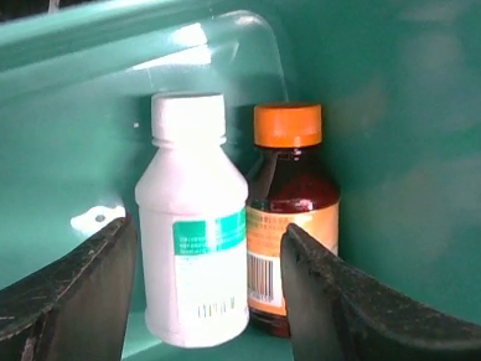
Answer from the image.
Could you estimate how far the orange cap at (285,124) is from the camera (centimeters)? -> 20.2
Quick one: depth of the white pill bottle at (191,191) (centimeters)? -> 18.3
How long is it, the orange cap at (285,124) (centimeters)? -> 2.9
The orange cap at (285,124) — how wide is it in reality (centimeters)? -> 2.0
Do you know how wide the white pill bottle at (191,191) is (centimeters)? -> 4.1
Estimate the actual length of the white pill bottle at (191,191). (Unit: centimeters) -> 9.6
